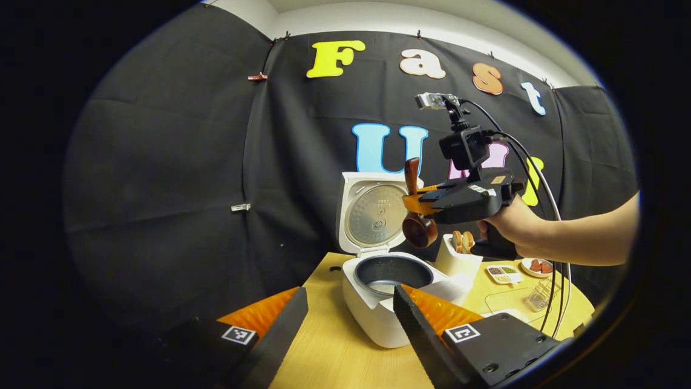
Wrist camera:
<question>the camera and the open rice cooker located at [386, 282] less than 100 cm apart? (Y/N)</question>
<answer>Y</answer>
